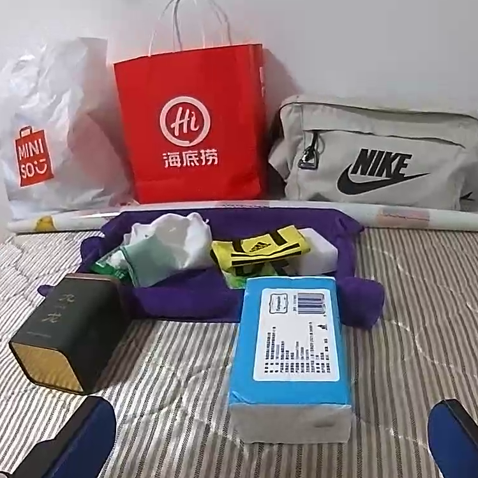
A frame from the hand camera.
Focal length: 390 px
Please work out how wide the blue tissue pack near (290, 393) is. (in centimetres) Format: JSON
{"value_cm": 8.7}
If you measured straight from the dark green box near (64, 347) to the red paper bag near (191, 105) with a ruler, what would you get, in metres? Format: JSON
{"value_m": 0.427}
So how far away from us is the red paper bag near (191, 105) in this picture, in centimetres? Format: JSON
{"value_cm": 56.3}
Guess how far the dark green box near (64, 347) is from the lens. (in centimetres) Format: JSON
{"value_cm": 31.6}
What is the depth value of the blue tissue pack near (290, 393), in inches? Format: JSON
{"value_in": 10.8}
